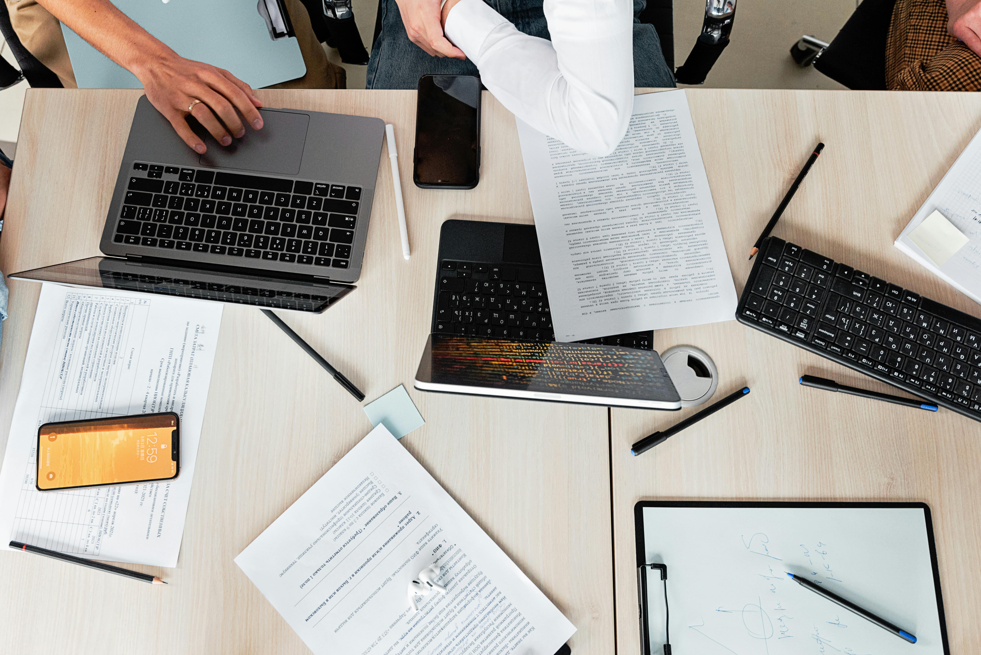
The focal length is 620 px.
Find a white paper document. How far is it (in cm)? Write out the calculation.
Location: (630, 227)
Edge pixels: (634, 98), (646, 329)
Span in the image = √((646 - 634)² + (329 - 98)²) = 231 px
Physical span ≈ 27.0 cm
Distance = focal length × physical span / span in the image = 620 × 27.0 / 231 = 72.5 cm
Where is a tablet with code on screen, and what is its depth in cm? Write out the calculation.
Location: (546, 373)
Edge pixels: (421, 361), (672, 382)
Span in the image = √((672 - 421)² + (382 - 361)²) = 252 px
Physical span ≈ 23.8 cm
Distance = focal length × physical span / span in the image = 620 × 23.8 / 252 = 58.6 cm
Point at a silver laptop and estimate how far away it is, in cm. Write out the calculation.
Location: (250, 194)
Edge pixels: (113, 200), (374, 188)
Span in the image = √((374 - 113)² + (200 - 188)²) = 261 px
Physical span ≈ 31.2 cm
Distance = focal length × physical span / span in the image = 620 × 31.2 / 261 = 74.1 cm
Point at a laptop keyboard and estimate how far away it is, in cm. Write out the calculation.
Location: (238, 215)
Edge pixels: (123, 203), (354, 225)
Span in the image = √((354 - 123)² + (225 - 203)²) = 232 px
Physical span ≈ 27.6 cm
Distance = focal length × physical span / span in the image = 620 × 27.6 / 232 = 73.8 cm
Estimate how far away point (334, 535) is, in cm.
66.6
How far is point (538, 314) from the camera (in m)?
0.70
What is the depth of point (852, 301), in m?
0.68
